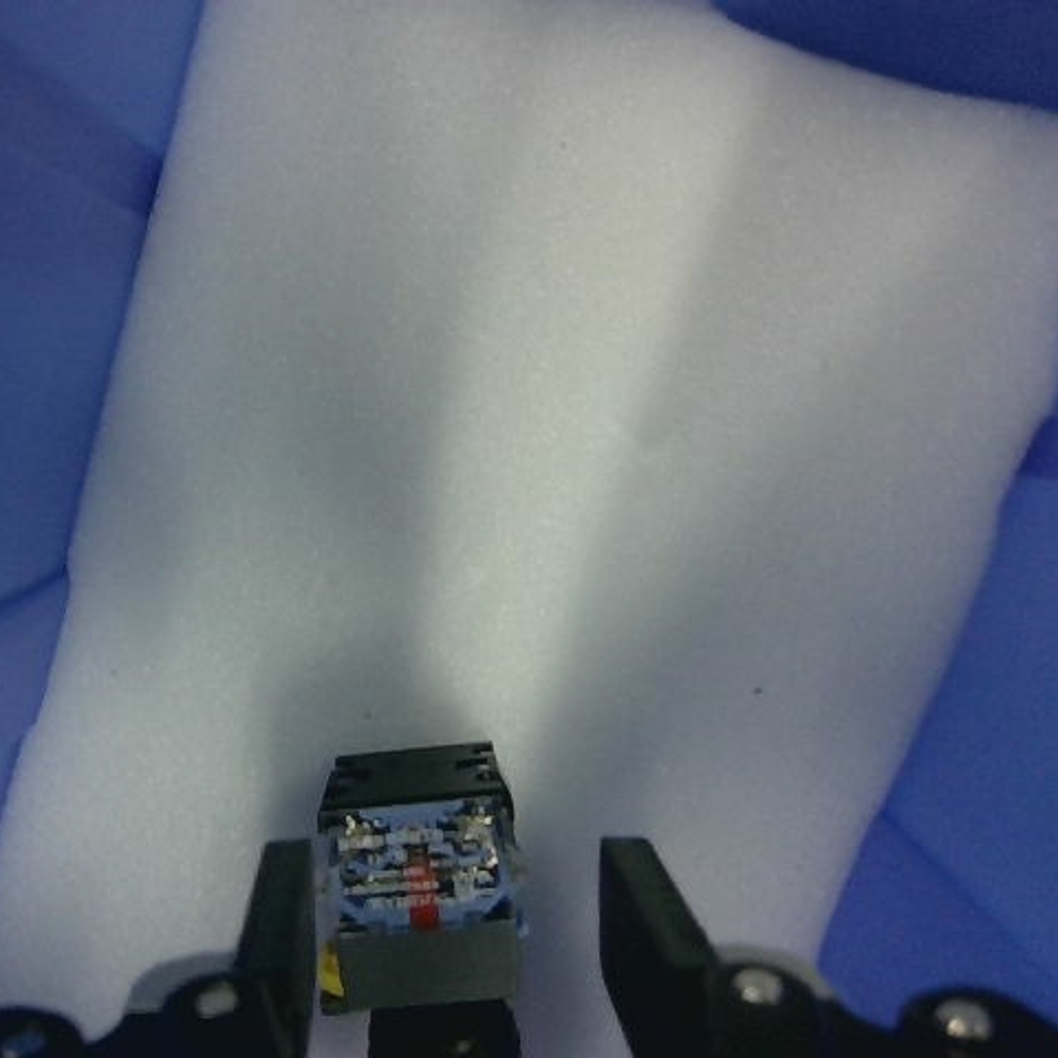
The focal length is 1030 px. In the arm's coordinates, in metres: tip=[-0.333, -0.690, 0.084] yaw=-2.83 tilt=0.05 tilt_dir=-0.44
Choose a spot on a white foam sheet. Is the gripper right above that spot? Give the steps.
White foam sheet: pixel (583, 384)
Where the gripper would land: (450, 839)
Gap right in the picture ≈ 0.029 m
Gap up in the picture ≈ 0.082 m
Picture right, in the arm's axes = (cos(yaw), sin(yaw)) = (cos(-2.83), sin(-2.83)) = (-0.952, -0.307)
Picture up, in the arm's axes = (-sin(yaw), cos(yaw)) = (0.307, -0.952)
Move = gap right × picture right + gap up × picture up = 0.029 × (-0.952, -0.307) + 0.082 × (0.307, -0.952) = (-0.002, -0.087) m
Target = tip + move = (-0.333, -0.690) + (-0.002, -0.087) = (-0.335, -0.777) m
Length of the move = √((-0.002)² + (-0.087)²) = 0.087 m
Lined up (within 0.02 m)? 0.087 ≥ 0.02, so no
